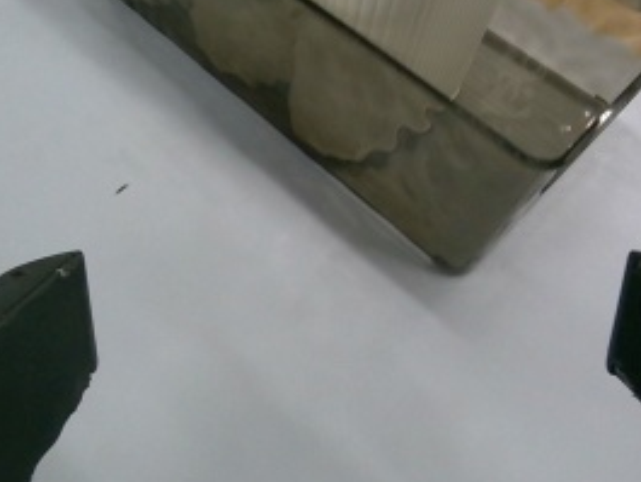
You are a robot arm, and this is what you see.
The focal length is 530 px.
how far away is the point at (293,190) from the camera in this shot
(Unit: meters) It's about 0.235 m away.
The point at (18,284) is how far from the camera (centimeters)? Depth: 7.4 cm.
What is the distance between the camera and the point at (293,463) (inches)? Approximately 7.0 in.
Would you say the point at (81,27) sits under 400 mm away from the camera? yes
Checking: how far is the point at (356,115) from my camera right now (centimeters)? Estimated at 19.9 cm.
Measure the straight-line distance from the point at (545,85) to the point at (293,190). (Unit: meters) Best guess: 0.155 m.
